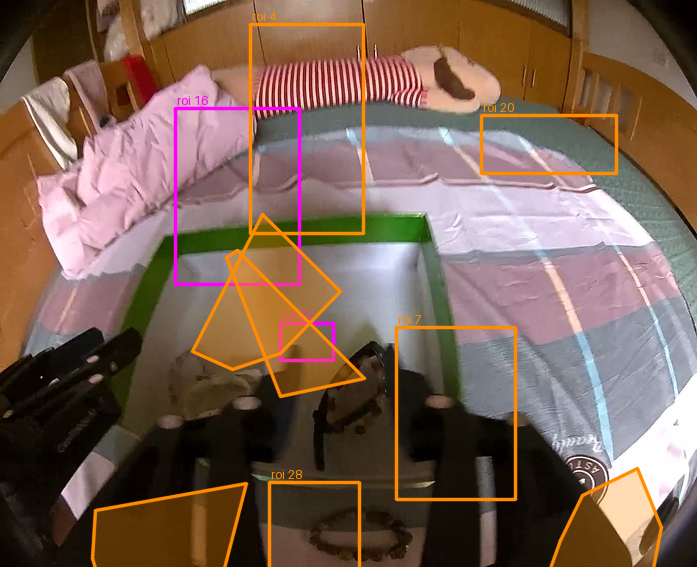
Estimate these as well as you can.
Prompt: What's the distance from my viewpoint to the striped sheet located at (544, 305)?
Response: 23.3 cm

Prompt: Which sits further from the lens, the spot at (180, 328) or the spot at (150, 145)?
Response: The spot at (150, 145)

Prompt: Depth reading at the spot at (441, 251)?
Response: 29.0 cm

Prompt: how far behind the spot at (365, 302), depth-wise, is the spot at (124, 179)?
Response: 9.7 cm

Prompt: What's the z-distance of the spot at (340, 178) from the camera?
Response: 40.5 cm

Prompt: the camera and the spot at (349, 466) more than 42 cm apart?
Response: No

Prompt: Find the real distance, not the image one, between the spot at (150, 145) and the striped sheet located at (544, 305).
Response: 69.2 cm

